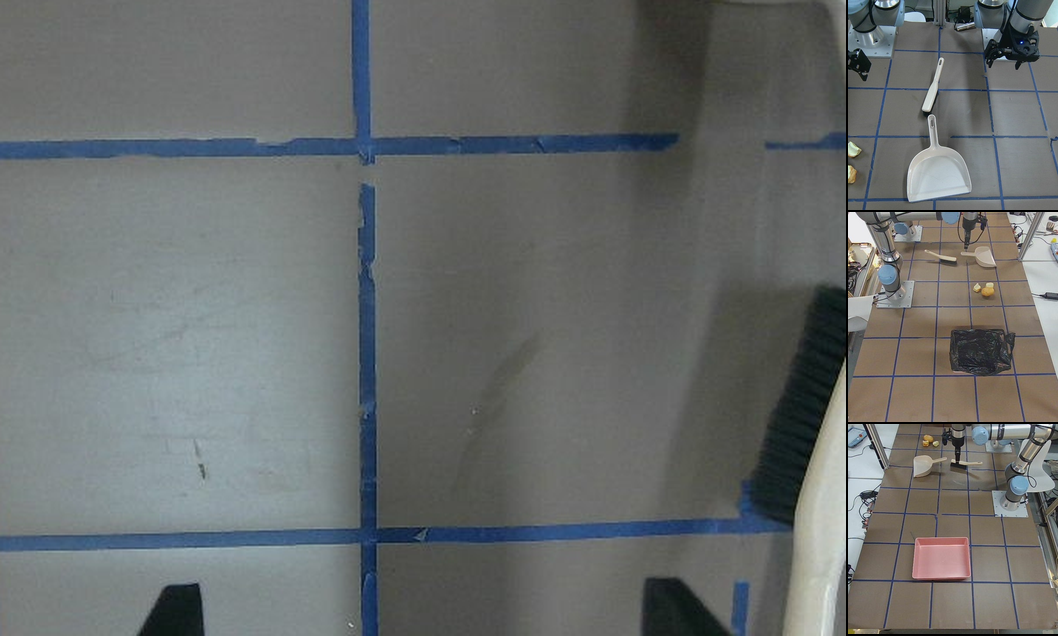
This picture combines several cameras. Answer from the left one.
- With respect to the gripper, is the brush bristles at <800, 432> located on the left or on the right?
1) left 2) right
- 2) right
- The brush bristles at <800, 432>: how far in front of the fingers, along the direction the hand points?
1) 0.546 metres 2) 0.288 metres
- 2) 0.288 metres
